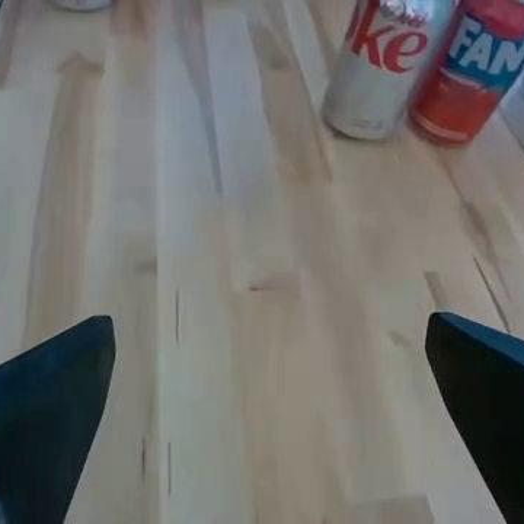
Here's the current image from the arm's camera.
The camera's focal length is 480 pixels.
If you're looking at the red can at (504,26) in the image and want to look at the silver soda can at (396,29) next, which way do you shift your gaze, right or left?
left

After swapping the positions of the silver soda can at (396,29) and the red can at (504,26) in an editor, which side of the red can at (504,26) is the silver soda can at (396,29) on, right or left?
right

